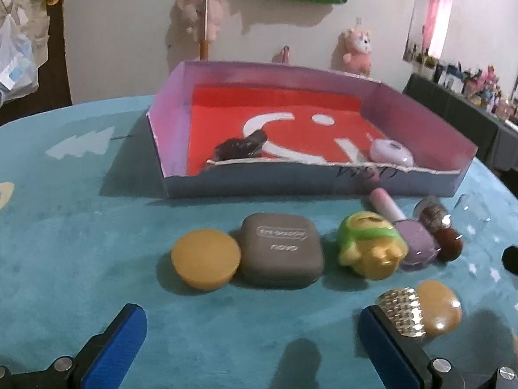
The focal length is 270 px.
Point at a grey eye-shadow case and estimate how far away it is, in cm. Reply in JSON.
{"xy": [281, 250], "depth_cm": 14.8}
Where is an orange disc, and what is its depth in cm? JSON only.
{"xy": [206, 259], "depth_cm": 14.1}
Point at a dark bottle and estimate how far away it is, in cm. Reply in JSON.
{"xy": [242, 148], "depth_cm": 21.2}
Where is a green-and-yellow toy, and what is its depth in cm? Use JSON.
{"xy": [370, 244], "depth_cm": 14.1}
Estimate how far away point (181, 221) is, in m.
0.182
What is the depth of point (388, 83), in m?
1.197
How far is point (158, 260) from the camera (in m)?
0.157
